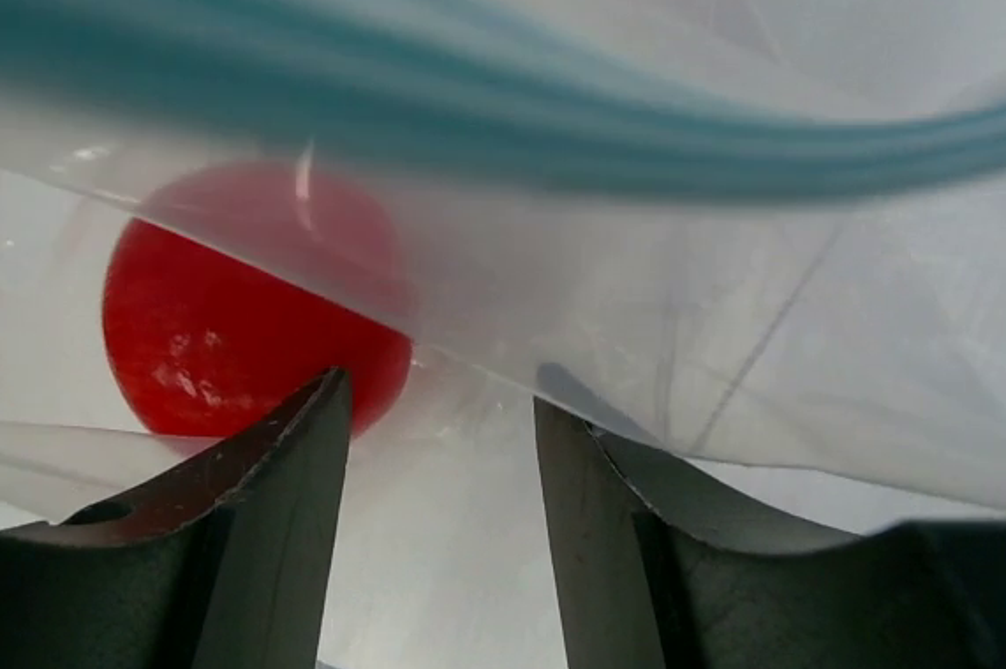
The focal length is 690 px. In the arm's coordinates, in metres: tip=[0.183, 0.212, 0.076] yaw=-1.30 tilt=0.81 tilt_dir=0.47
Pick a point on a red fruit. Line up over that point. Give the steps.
Red fruit: pixel (214, 340)
Where the gripper would land: (486, 334)
Offset right in the picture ≈ -0.050 m
Offset up in the picture ≈ 0.008 m
Picture right, in the arm's axes = (cos(yaw), sin(yaw)) = (cos(-1.30), sin(-1.30)) = (0.267, -0.964)
Picture up, in the arm's axes = (-sin(yaw), cos(yaw)) = (0.964, 0.267)
Move = offset right × picture right + offset up × picture up = -0.050 × (0.267, -0.964) + 0.008 × (0.964, 0.267) = (-0.006, 0.050) m
New position = tip + move = (0.183, 0.212) + (-0.006, 0.050) = (0.177, 0.262) m
Length of the move = √((-0.006)² + 0.050²) = 0.050 m
Lined up already (within 0.02 m)? 0.050 ≥ 0.02, so no
